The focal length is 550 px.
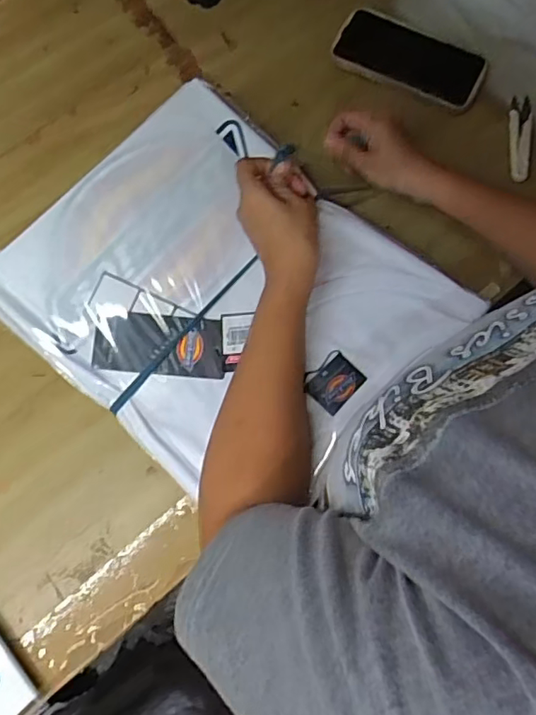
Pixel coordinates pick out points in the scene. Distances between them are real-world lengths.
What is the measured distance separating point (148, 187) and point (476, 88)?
0.373 metres

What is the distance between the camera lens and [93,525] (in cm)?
45.9

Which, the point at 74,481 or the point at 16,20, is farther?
the point at 16,20

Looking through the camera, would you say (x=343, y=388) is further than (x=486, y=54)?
No

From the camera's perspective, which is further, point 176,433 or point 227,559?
point 176,433

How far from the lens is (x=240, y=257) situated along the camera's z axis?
1.521 ft

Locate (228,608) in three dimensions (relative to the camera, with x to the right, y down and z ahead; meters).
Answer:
(-0.019, 0.122, 0.270)

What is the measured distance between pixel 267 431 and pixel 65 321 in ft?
0.672

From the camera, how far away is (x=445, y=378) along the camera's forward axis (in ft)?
0.912

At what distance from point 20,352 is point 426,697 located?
44.4 centimetres

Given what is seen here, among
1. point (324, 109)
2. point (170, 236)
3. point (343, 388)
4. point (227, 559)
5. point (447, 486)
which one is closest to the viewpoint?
point (447, 486)

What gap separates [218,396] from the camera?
44.3 centimetres

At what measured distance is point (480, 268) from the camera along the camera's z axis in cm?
52.4

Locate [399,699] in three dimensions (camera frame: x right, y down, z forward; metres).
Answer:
(0.035, 0.093, 0.151)

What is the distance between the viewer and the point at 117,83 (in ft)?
1.905

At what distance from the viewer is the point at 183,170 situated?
472mm

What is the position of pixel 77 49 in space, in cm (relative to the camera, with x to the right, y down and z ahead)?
(-20.5, -33.2, 58.8)

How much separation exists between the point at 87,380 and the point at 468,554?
13.62 inches

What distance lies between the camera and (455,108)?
0.575 meters

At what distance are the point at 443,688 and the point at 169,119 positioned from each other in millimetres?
461

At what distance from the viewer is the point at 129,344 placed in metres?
0.451

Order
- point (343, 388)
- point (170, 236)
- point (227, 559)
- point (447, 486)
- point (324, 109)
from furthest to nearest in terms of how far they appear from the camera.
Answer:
point (324, 109), point (170, 236), point (343, 388), point (227, 559), point (447, 486)

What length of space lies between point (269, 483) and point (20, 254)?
280 millimetres
